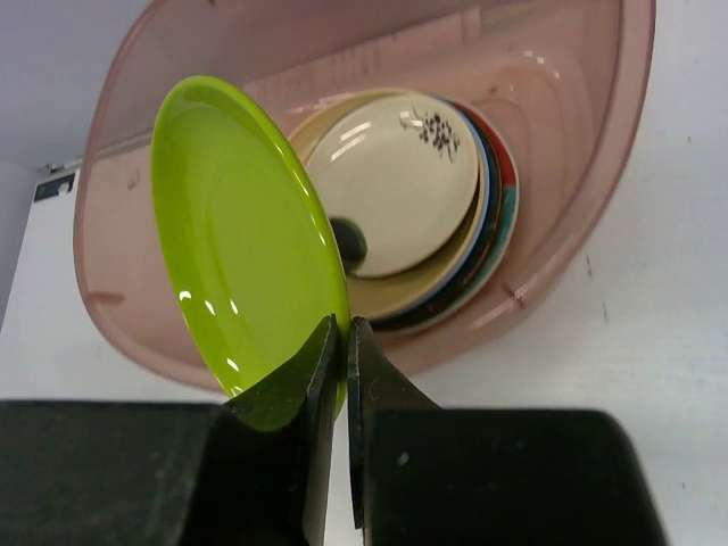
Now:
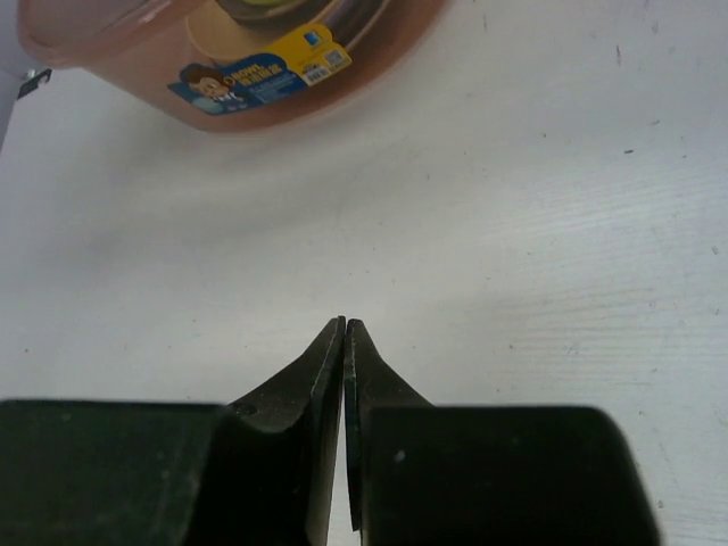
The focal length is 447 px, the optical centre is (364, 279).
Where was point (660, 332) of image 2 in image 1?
out of view
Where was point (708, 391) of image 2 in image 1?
out of view
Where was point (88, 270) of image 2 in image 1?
hidden
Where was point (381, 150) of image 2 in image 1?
hidden
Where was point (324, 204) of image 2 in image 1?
hidden
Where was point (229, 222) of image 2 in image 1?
hidden
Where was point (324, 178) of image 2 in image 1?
hidden
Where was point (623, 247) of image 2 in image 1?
out of view
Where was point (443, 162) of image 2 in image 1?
hidden
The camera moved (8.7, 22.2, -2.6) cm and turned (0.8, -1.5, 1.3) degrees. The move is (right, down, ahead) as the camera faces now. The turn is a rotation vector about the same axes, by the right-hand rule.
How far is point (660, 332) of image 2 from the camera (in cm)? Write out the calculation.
Same point in image 1: out of view, so can't triangulate
Depth by eye ≈ 22.6 cm
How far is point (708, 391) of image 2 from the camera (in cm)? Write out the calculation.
Same point in image 1: out of view, so can't triangulate
Depth by eye ≈ 21.0 cm
